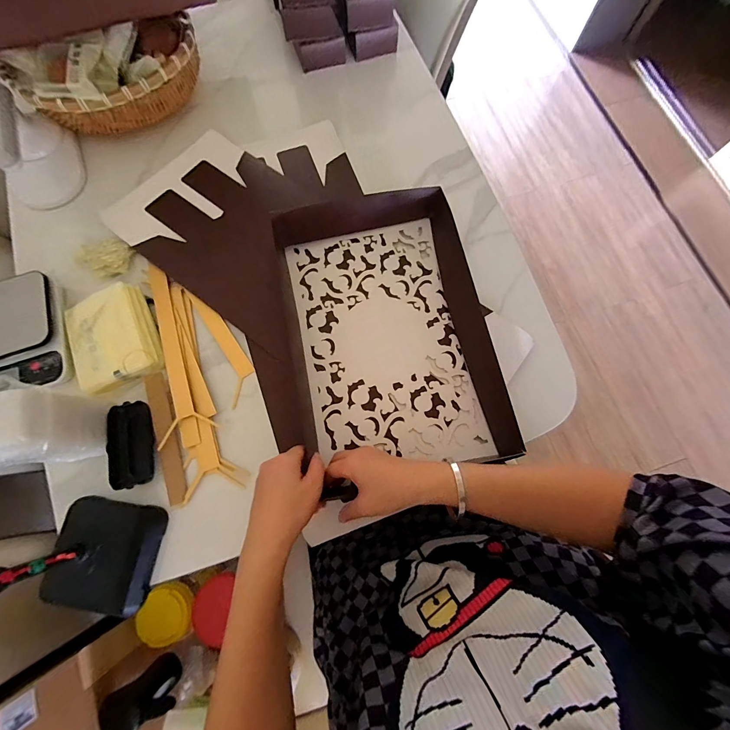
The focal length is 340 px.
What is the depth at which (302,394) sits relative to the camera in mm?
489

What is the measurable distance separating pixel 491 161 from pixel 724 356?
3.926 feet

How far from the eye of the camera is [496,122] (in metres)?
1.538

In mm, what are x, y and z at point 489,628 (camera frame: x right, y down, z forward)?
(114, 241, 311)

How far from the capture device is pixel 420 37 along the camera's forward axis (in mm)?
792

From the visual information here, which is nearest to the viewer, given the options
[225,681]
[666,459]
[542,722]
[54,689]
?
[542,722]

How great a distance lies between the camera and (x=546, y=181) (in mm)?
1478

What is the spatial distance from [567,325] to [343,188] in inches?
42.87

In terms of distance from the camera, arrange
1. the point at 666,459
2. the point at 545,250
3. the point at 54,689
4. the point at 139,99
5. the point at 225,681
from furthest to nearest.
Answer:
the point at 545,250 > the point at 666,459 > the point at 139,99 > the point at 54,689 > the point at 225,681

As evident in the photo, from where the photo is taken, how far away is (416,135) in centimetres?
64.3

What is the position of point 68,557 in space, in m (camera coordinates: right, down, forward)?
(-0.293, 0.190, 0.336)

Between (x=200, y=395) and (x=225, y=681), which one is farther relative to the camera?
(x=200, y=395)

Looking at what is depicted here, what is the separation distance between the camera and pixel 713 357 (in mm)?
1258

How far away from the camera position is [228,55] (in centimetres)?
71.2

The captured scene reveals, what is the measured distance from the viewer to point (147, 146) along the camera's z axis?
0.625 metres

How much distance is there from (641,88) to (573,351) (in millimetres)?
1423

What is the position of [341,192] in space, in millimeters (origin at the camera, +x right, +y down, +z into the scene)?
(-40, -296, 581)

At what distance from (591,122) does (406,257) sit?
1.713m

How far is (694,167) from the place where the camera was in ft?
5.123

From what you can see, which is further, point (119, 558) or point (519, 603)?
point (119, 558)

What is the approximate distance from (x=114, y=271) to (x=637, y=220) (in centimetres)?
184.9

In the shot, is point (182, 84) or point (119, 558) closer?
point (119, 558)

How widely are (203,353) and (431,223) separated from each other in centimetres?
41.1
